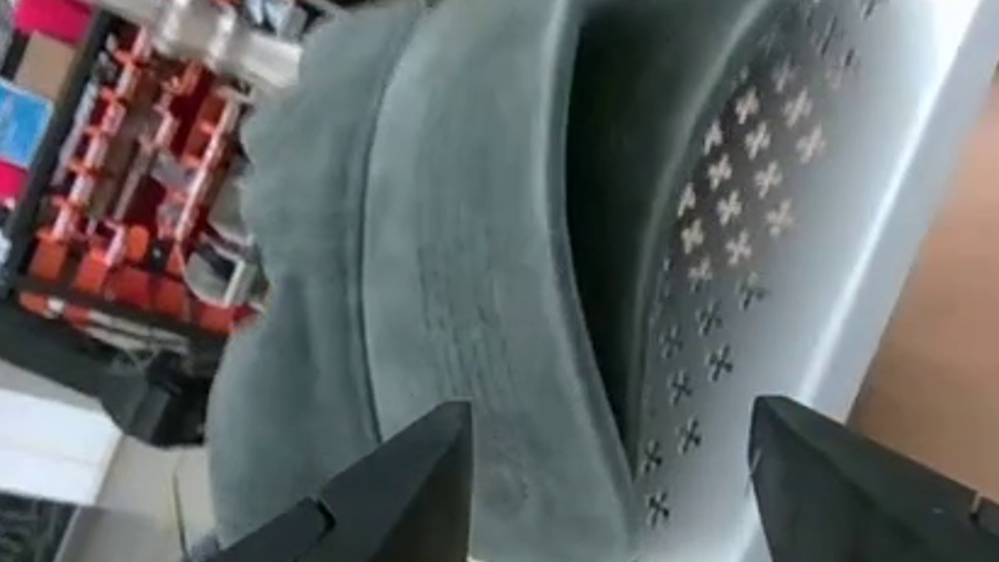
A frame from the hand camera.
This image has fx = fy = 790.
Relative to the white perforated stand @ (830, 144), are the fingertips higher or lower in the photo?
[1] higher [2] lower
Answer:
2
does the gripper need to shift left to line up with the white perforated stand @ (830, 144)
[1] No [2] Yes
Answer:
1
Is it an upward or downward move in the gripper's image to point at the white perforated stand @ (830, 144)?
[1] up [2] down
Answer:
1
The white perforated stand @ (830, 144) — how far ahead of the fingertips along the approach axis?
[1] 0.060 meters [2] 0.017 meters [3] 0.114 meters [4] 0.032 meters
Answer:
1
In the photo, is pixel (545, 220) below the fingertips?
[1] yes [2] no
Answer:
2
